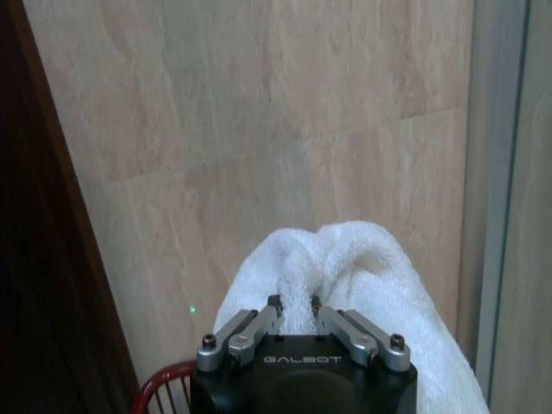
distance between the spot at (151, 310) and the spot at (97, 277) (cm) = 7.4
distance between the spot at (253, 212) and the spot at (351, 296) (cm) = 17.5
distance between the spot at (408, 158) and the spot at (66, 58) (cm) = 37.9
